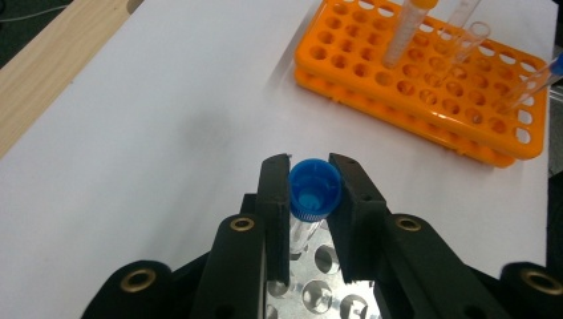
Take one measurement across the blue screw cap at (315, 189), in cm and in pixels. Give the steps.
Real span ≈ 1.9 cm
Edge pixels: (315, 158), (315, 221)
Span in pixels = 221 - 158 = 63 px
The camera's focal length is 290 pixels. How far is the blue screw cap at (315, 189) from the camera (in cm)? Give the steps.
Distance from the camera = focal length · real span / span in pixels = 290 · 1.9 / 63 = 8.7 cm
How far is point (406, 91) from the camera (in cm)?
27.9
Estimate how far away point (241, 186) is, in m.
0.271
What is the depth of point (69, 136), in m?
0.278
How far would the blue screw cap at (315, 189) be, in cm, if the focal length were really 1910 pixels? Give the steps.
Distance from the camera = focal length · real span / span in pixels = 1910 · 1.9 / 63 = 57.6 cm
